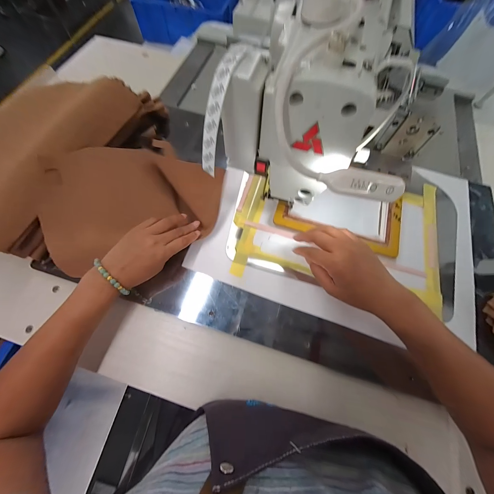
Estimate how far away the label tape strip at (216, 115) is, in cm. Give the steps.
Edge pixels: (237, 43), (203, 170)
Physical size ≈ 13.6 cm
Apparent size = √((237 - 203)² + (170 - 43)²) = 131 px
Focal length ≈ 220 px
Depth = focal length × physical size / apparent size = 220 × 13.6 / 131 = 22.8 cm
